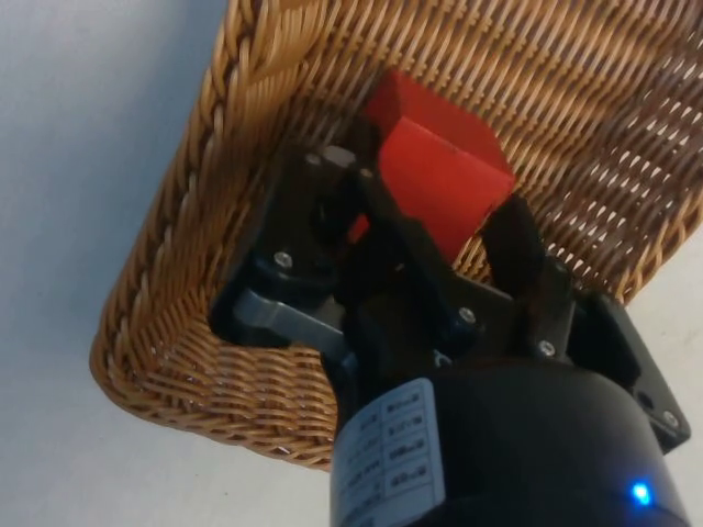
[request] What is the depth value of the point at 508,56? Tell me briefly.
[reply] About 26.4 centimetres.
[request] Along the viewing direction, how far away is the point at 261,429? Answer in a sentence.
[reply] That's 31.5 centimetres.
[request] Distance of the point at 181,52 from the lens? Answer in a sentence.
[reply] The camera is 26.9 centimetres from the point at 181,52.
